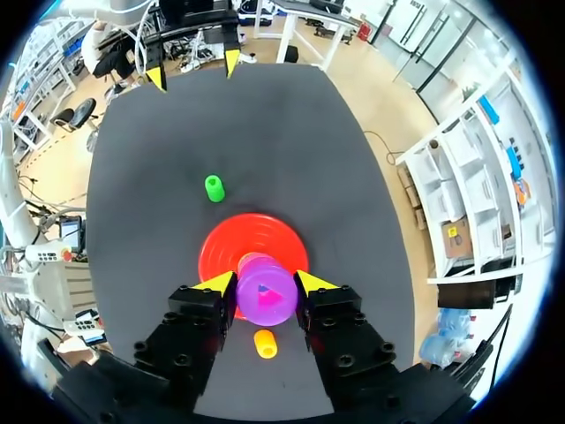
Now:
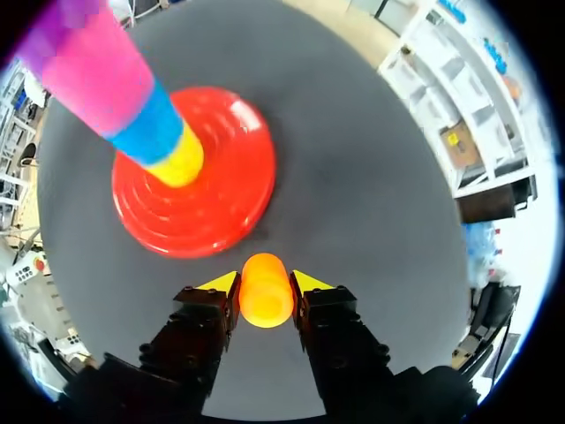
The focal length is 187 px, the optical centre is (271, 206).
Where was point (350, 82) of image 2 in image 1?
[371, 223]
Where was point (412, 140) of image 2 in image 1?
[397, 269]
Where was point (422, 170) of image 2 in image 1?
[395, 289]
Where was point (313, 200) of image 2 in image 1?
hidden
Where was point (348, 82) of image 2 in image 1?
[370, 223]
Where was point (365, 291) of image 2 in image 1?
hidden
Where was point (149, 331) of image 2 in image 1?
hidden
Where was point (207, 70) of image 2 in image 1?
[280, 187]
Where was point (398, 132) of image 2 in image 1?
[389, 263]
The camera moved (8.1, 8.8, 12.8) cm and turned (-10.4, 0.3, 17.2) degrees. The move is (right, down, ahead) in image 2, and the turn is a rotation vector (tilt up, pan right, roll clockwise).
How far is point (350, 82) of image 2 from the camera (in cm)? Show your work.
In image 1: (371, 223)
Lens distortion: too large to triangulate
Depth by eye ≈ 20.5 cm
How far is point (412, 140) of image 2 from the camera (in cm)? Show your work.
In image 1: (397, 269)
Lens distortion: too large to triangulate
Depth by eye ≈ 20.4 cm
